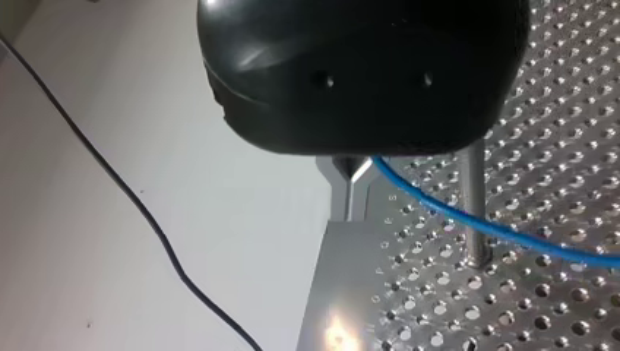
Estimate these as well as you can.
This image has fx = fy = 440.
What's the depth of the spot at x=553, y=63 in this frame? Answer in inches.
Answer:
around 14.1 in
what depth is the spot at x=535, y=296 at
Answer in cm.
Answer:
around 27.8 cm
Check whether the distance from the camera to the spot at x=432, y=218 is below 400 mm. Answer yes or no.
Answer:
yes
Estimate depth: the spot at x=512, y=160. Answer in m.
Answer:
around 0.328 m
